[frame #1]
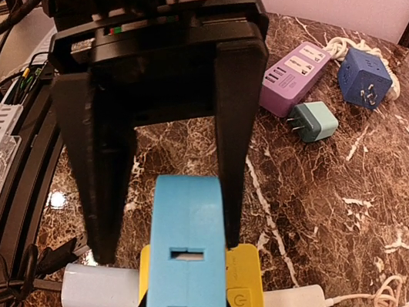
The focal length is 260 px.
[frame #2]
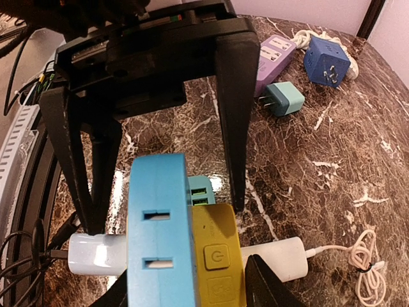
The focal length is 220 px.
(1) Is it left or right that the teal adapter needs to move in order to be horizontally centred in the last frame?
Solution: left
